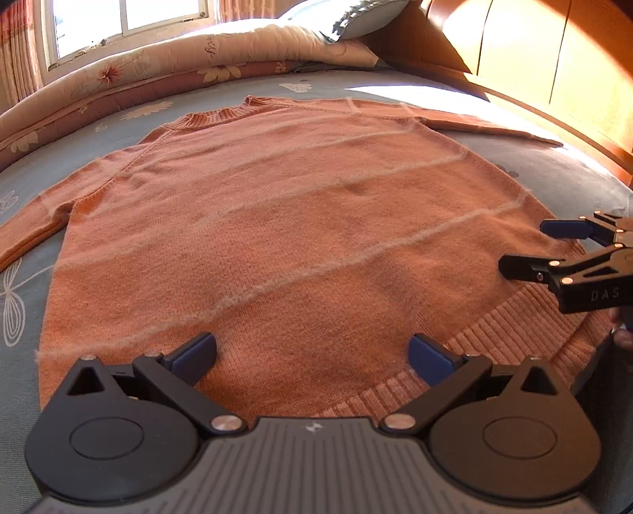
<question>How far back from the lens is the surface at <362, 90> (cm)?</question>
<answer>59.4 centimeters</answer>
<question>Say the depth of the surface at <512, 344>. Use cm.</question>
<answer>14.4 centimeters</answer>
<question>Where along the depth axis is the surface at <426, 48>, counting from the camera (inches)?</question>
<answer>29.9 inches</answer>
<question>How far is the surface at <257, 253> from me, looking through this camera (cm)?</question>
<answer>19.4 centimeters</answer>
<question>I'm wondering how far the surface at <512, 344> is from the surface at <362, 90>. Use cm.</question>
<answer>64.4 centimeters</answer>
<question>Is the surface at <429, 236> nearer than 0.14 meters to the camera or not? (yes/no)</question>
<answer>no</answer>
